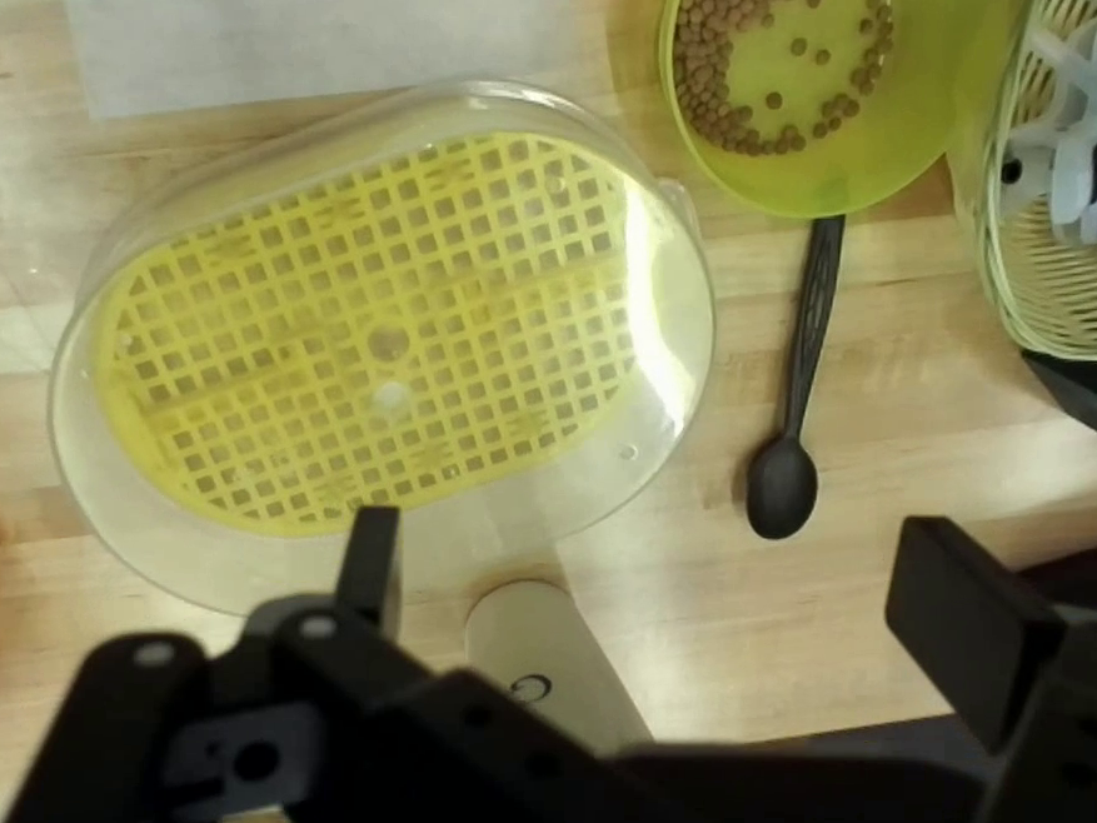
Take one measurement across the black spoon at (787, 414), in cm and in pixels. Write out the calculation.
True size ~ 13.0 cm
Edge pixels: (775, 539), (804, 256)
Size in pixels = sqrt((804 - 775)**2 + (539 - 256)**2) = 284 px
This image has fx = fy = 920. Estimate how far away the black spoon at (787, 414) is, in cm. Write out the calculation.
Depth = focal length * true size / size in pixels = 920 * 13.0 / 284 = 42.1 cm
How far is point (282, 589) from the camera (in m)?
0.42
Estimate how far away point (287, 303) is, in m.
0.36
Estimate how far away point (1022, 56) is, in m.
0.31
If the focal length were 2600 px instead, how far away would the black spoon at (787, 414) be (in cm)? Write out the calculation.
Depth = focal length * true size / size in pixels = 2600 * 13.0 / 284 = 119.0 cm
